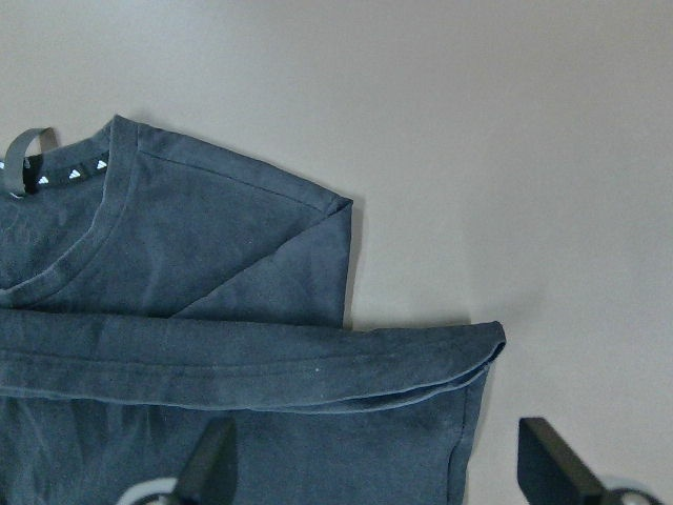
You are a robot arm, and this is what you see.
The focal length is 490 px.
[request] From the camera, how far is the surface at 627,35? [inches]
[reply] 10.6 in from the camera.
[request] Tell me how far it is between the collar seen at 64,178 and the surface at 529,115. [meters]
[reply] ~0.284 m
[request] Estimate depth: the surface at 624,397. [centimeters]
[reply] It's about 24.6 cm away.
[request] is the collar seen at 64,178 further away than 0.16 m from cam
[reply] Yes
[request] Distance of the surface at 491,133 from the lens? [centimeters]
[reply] Depth: 28.1 cm.
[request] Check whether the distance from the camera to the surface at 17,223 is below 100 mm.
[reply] No
